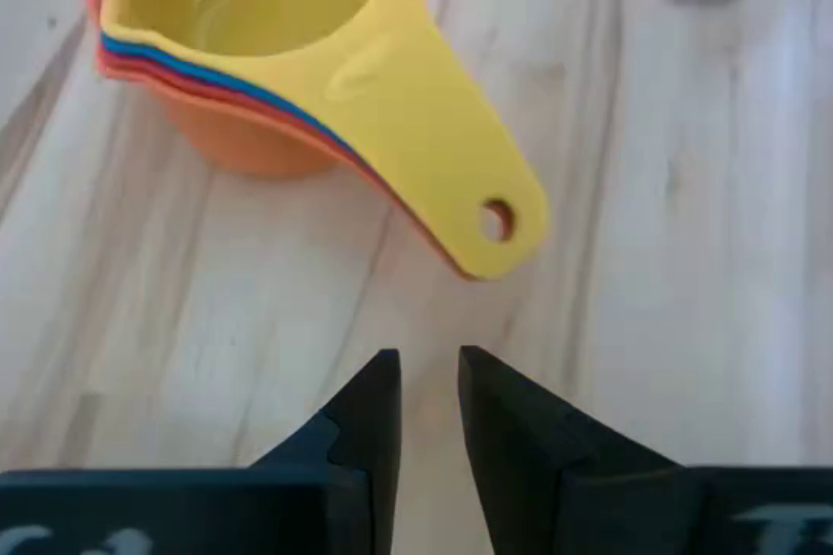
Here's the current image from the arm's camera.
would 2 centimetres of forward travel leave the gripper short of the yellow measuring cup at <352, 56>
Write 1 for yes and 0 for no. 1
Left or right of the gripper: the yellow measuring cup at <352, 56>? left
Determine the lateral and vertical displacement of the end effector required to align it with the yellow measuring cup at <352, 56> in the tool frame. left 1.8 centimetres / up 6.6 centimetres
